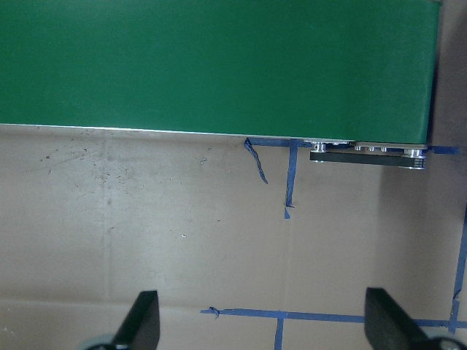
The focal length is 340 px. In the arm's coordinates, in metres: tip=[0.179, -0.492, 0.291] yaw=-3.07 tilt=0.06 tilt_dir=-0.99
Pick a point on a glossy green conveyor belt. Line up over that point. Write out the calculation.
Glossy green conveyor belt: at (334, 69)
Where the gripper would land: (251, 205)
Error right in the image ≈ 0.092 m
Error up in the image ≈ 0.158 m
Image right, in the arm's axes = (cos(yaw), sin(yaw)) = (cos(-3.07), sin(-3.07)) = (-0.997, -0.072)
Image up, in the arm's axes = (-sin(yaw), cos(yaw)) = (0.072, -0.997)
Move = error right × image right + error up × image up = 0.092 × (-0.997, -0.072) + 0.158 × (0.072, -0.997) = (-0.080, -0.164) m
New position = tip + move = (0.179, -0.492) + (-0.080, -0.164) = (0.099, -0.656) m
Distance to move = √((-0.080)² + (-0.164)²) = 0.182 m
Lined up to begin with (within 0.02 m)? 0.182 ≥ 0.02, so no
